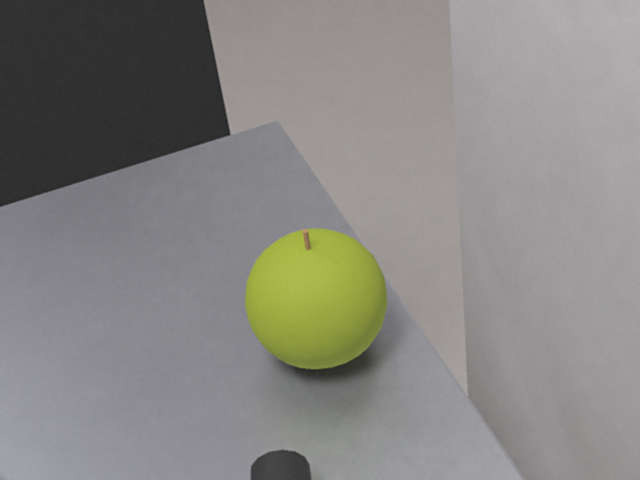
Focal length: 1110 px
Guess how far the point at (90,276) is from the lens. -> Roughly 59.4 cm from the viewpoint.
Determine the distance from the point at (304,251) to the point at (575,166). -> ~19.1 cm
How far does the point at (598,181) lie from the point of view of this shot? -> Estimated at 58.8 cm.
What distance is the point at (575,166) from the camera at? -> That's 60.8 cm.
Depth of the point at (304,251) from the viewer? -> About 49.4 cm.
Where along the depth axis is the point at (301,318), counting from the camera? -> Approximately 48.3 cm.
